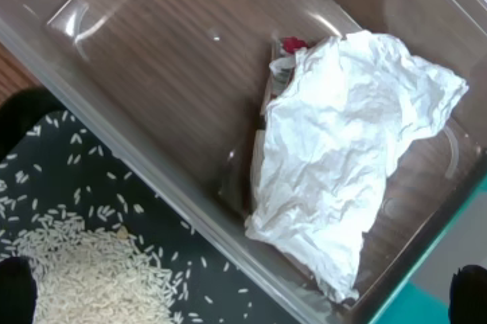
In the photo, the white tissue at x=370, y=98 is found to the right of the gripper.
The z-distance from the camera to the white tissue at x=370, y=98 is 277 millimeters.
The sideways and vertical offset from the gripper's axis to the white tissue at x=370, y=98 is 80 millimeters to the right and 32 millimeters down.
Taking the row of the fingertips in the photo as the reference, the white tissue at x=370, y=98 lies above it.
